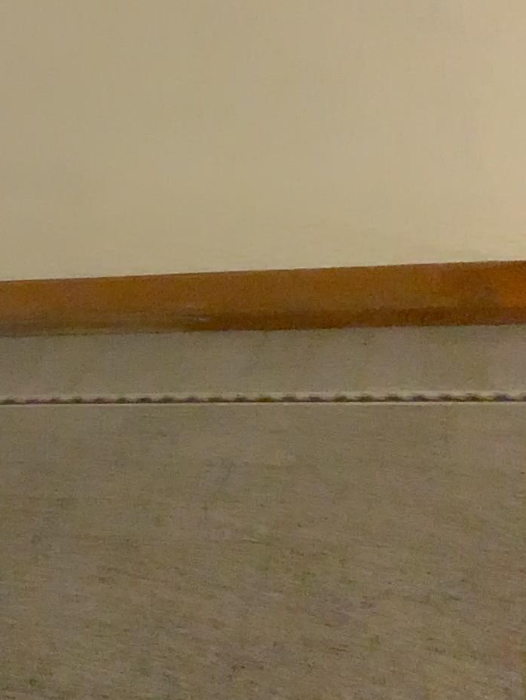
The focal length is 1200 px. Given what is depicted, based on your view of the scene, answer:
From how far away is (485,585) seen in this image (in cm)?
280

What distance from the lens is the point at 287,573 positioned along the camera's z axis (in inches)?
115

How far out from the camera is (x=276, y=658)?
8.62 ft

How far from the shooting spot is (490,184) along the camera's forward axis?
4108mm

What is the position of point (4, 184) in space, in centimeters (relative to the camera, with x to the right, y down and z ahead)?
(-99, -63, 450)

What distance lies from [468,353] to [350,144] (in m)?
0.82

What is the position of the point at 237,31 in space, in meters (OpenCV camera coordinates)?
(-0.09, -1.11, 4.09)

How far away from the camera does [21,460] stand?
11.9 feet

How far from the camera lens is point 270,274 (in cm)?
441

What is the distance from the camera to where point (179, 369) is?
4176 millimetres

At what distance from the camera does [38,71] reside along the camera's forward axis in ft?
14.1

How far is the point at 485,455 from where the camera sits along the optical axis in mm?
3376

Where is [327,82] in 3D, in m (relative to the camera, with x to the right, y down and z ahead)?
(0.22, -0.92, 4.10)
